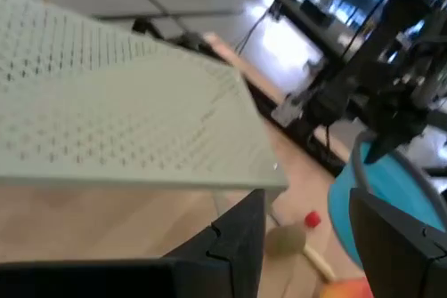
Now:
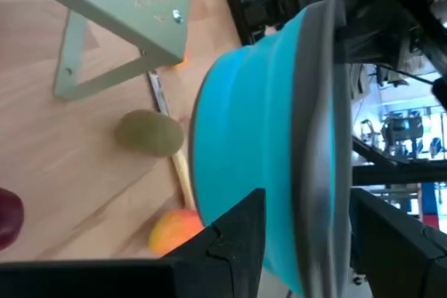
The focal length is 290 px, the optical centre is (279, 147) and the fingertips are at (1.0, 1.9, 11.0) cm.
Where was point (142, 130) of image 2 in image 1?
[279, 240]
